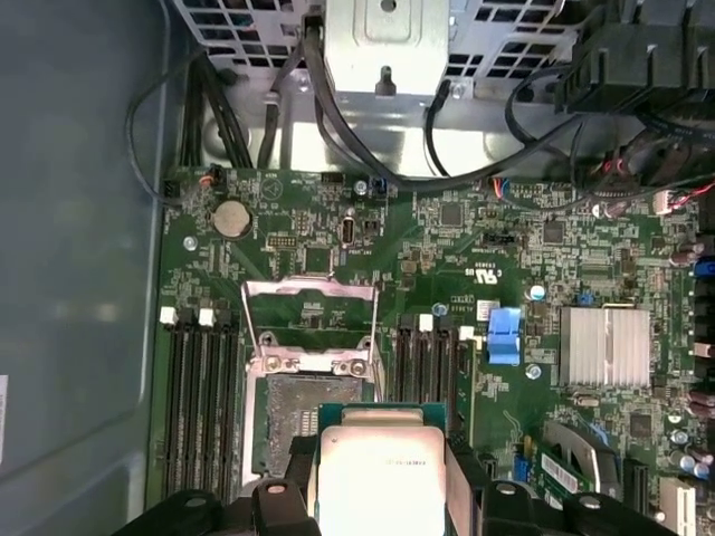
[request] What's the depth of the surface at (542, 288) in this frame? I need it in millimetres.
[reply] 240
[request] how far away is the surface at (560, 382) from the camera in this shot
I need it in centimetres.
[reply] 24.4
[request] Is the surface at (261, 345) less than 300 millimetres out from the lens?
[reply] Yes.
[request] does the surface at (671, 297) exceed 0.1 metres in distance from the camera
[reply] Yes.
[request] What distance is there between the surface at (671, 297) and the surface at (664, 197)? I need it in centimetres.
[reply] 5.7
